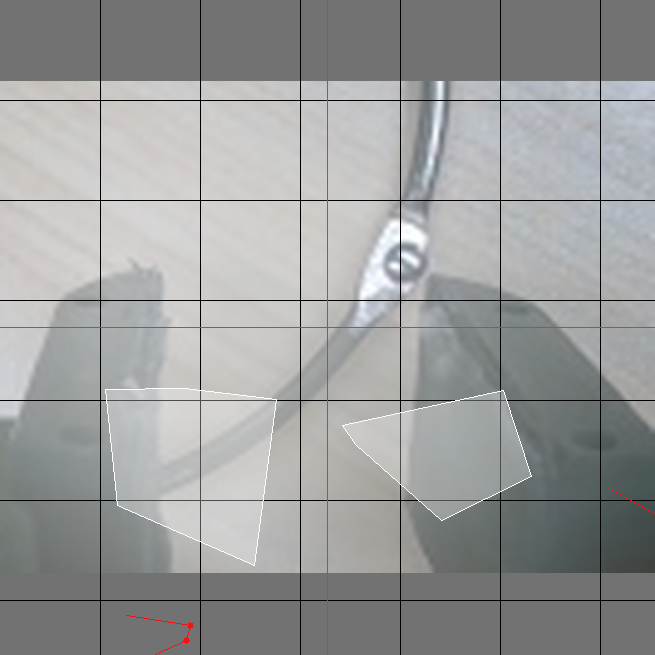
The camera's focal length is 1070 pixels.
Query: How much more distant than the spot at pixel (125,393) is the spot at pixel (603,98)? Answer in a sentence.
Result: Along the depth axis, the spot at pixel (603,98) lies beyond the spot at pixel (125,393) by 3.8 cm.
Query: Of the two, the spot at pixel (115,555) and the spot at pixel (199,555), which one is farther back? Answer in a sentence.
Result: As for the spot at pixel (115,555) and the spot at pixel (199,555), the farther away is the spot at pixel (199,555).
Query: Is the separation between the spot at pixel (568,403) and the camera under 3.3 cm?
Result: no
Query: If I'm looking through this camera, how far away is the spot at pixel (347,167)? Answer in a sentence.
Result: The distance between the lens and the spot at pixel (347,167) is 11.7 cm.
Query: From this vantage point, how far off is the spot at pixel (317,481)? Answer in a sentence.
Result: In camera coordinates, the spot at pixel (317,481) has a depth of 11.8 cm.
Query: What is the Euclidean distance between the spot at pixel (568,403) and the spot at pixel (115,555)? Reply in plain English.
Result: Straight-line distance, the spot at pixel (568,403) to the spot at pixel (115,555): 3.4 cm.
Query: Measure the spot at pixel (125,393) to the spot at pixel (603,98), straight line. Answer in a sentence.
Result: A string stretched from the spot at pixel (125,393) to the spot at pixel (603,98) would measure 6.5 cm.
